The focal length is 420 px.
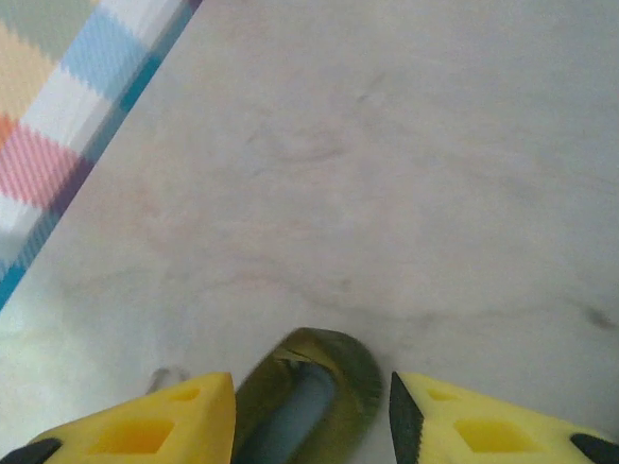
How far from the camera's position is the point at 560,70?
27.5 centimetres

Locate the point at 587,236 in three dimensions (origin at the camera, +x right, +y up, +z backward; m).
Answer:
(0.156, -0.002, -0.233)

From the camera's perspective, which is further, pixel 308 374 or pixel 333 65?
pixel 333 65

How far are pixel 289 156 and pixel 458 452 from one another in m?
0.32

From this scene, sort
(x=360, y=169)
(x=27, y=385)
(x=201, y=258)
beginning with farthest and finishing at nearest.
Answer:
(x=27, y=385) → (x=201, y=258) → (x=360, y=169)

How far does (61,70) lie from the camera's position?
510 millimetres

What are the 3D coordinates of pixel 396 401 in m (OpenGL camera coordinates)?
(0.019, -0.036, -0.088)

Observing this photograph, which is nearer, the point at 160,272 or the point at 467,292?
the point at 467,292

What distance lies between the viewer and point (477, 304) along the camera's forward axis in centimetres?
24.9

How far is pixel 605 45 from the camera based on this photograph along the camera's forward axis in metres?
0.27

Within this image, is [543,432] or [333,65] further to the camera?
[333,65]

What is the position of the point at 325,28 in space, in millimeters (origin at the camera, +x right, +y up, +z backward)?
(15, 196, -402)

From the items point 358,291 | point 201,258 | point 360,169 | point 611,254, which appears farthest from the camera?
point 201,258

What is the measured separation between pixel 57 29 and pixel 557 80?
1.736 ft

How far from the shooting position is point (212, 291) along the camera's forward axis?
0.35 meters

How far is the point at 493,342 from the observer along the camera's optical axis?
0.24m

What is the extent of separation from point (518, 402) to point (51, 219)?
59.9 centimetres

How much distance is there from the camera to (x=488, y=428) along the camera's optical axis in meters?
0.07

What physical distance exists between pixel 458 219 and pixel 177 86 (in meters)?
0.37

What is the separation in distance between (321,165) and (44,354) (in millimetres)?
358

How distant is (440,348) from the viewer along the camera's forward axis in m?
0.25

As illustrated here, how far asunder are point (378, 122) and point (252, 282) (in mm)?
163

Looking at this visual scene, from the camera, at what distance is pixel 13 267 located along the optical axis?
563 mm
